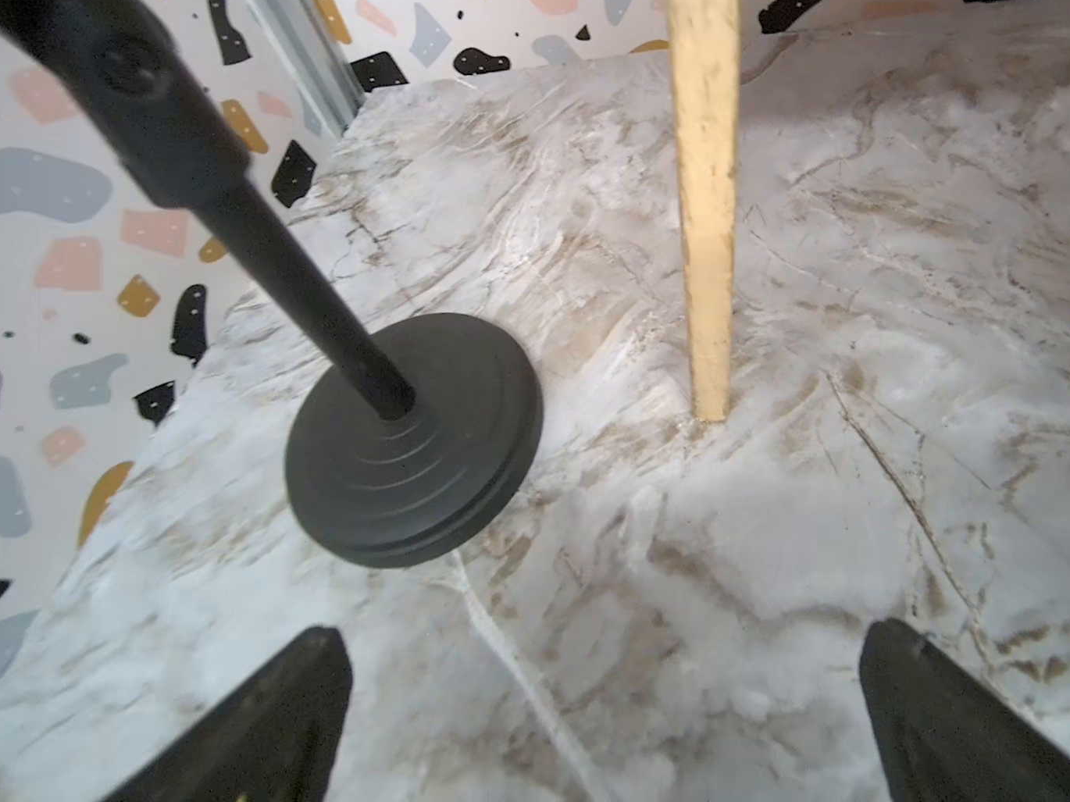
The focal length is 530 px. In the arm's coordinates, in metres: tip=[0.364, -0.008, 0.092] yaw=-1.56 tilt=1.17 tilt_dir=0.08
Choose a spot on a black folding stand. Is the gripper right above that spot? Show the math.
Black folding stand: pixel (422, 416)
Spot straight below the gripper: (652, 723)
Error right in the image ~ -0.087 m
Error up in the image ~ 0.099 m
Image right, in the arm's axes = (cos(yaw), sin(yaw)) = (cos(-1.56), sin(-1.56)) = (0.011, -1.000)
Image up, in the arm's axes = (-sin(yaw), cos(yaw)) = (1.000, 0.011)
Move = error right * image right + error up * image up = -0.087 * (0.011, -1.000) + 0.099 * (1.000, 0.011) = (0.098, 0.088) m
New position = tip + move = (0.364, -0.008) + (0.098, 0.088) = (0.462, 0.080) m
Distance to move = sqrt(0.098**2 + 0.088**2) = 0.132 m
Lined up (within 0.02 m)? 0.132 >= 0.02, so no
